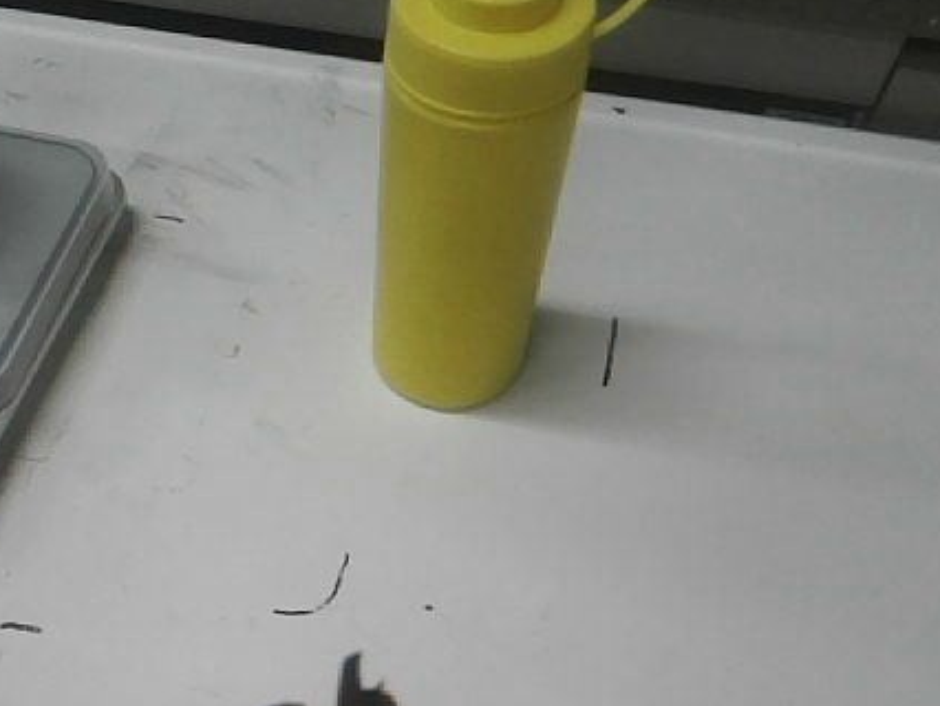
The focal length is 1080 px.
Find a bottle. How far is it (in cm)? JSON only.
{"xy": [484, 60], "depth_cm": 30.8}
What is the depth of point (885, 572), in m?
0.398
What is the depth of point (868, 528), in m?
0.409
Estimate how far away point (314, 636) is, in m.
0.390
